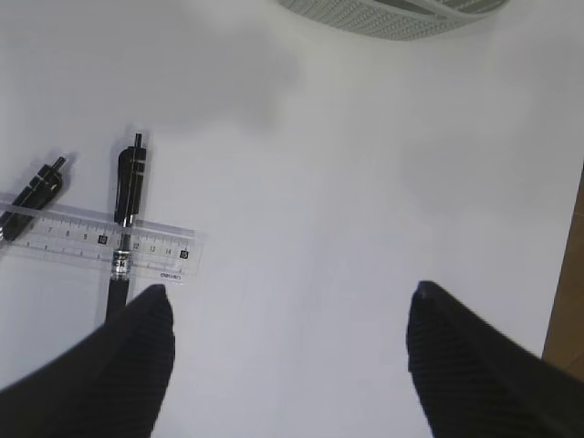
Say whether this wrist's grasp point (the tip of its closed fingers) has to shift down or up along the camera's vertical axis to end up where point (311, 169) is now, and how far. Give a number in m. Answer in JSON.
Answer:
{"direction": "up", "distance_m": 0.049}

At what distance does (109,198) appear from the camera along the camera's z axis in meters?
0.289

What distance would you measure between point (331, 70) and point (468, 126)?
0.119 m

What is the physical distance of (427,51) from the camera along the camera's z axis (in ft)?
1.115

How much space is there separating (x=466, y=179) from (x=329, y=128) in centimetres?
11.9

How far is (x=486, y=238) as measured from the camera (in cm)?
36.1

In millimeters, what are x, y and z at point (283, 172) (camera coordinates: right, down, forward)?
(-8, -20, 316)

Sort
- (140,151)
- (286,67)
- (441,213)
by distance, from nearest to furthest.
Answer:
(140,151)
(286,67)
(441,213)

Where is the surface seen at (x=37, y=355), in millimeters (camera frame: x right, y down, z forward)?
(-160, 96, 282)

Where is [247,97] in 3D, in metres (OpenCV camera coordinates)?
(-0.032, -0.072, 0.308)

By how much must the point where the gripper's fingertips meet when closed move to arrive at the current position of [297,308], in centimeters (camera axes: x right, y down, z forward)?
(0.3, 5.2, 20.2)

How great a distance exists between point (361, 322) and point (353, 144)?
0.437 ft

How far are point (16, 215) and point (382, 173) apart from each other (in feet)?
0.796

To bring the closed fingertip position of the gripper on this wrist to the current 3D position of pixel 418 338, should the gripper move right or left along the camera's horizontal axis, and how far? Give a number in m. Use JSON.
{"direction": "right", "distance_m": 0.032}

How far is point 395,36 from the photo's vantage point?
0.306m

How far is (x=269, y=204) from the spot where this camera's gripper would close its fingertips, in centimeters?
19.6

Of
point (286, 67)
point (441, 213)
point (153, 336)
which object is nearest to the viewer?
point (153, 336)

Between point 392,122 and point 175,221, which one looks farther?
point 392,122

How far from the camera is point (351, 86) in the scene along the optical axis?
32.6cm

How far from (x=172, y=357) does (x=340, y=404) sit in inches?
10.02

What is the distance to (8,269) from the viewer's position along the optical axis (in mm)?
276

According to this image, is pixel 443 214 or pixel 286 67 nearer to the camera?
pixel 286 67

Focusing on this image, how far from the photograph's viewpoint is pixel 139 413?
0.310ft

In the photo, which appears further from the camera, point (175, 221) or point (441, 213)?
point (441, 213)

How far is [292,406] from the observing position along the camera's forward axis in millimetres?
326

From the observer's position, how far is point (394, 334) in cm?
34.4

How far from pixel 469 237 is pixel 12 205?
1.048 ft
